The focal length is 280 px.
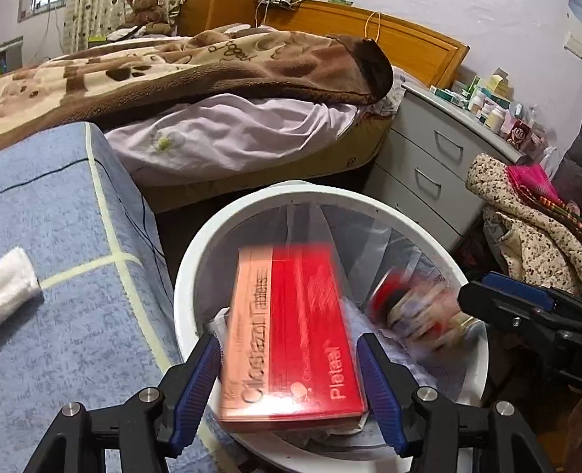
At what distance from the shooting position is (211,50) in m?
0.785

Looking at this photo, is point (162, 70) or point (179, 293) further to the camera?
point (162, 70)

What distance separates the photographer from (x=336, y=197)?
0.883ft

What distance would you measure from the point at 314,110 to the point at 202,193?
1.099 ft

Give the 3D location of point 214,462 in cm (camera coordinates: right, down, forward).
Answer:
(-3.7, 10.7, 10.0)

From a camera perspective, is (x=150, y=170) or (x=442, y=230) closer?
(x=150, y=170)

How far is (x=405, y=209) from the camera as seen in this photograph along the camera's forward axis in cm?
86.8

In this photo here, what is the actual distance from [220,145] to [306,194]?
0.340 metres

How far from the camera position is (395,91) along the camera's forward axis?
29.05 inches

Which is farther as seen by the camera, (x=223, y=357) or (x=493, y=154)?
(x=493, y=154)

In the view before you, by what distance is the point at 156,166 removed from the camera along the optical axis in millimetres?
454

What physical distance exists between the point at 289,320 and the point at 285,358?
0.021 metres

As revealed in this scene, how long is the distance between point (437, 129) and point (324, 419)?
0.819 meters

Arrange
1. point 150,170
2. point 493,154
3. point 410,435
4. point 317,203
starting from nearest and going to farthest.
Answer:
point 410,435, point 317,203, point 150,170, point 493,154

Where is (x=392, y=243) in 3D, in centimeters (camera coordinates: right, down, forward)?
(10.3, 0.6, 27.7)

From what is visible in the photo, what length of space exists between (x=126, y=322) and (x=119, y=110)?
44.1 cm

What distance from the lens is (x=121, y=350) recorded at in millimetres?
128

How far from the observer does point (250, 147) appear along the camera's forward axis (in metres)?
0.558

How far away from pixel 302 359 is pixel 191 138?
48.9 centimetres

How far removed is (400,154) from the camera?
2.695 feet

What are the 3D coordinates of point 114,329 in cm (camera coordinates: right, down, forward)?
(-10.3, 5.1, 13.5)

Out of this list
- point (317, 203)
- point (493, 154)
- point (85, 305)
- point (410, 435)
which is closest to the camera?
point (410, 435)

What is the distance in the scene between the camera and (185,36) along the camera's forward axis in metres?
1.768
